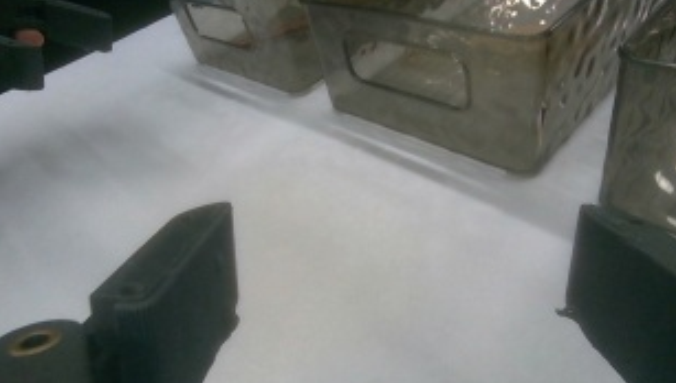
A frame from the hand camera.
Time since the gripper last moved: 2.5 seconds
What's the depth of the point at (260, 137) in this frame? Answer in a sentence.
Answer: The point at (260, 137) appears at a camera distance of 32.3cm.
I'd like the distance from the camera to the point at (591, 368). Answer in a sentence.
Answer: From the viewpoint of this photo, the point at (591, 368) is 16.2cm away.
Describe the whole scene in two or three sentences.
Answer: Several see-through greyish containers stand on a white surface along the top and right of the view. Two dark gripper fingers reach in from the lower left and lower right, with empty white surface between them. Part of another dark object is visible in the top left corner.
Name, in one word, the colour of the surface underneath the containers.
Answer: White
Please compare the point at (14, 254) and the cutlery bin at (663, 133) and say which is nearer to the camera. Answer in a sentence.
Answer: Out of the point at (14, 254) and the cutlery bin at (663, 133), closest to the camera is the cutlery bin at (663, 133).
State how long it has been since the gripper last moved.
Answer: 2.5 seconds
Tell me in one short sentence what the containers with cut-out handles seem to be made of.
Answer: They seem to be made of translucent, smoky grey plastic.
